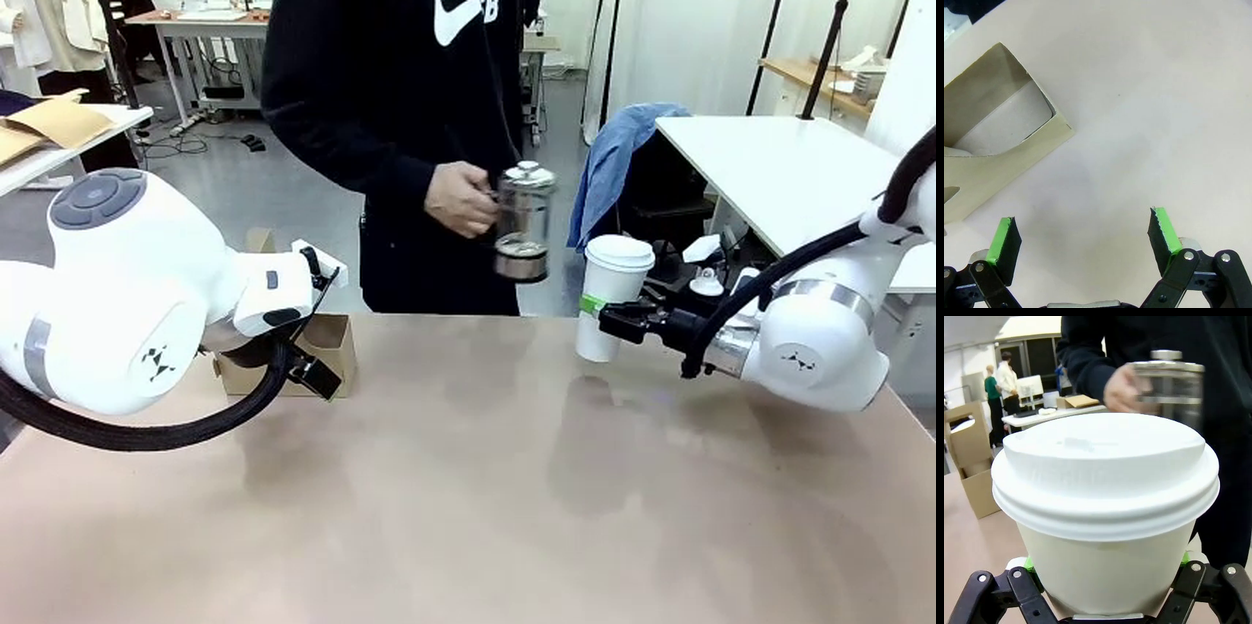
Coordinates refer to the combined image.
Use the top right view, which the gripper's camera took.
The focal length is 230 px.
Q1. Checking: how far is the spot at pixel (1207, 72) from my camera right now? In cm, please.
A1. 24.3 cm

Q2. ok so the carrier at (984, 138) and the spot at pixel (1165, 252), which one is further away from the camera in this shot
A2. the carrier at (984, 138)

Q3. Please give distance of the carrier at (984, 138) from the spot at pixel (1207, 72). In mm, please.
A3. 276 mm

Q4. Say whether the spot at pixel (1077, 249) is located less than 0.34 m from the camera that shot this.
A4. yes

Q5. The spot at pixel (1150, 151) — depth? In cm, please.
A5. 24.0 cm

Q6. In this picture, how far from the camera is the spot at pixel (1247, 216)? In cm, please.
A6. 22.4 cm

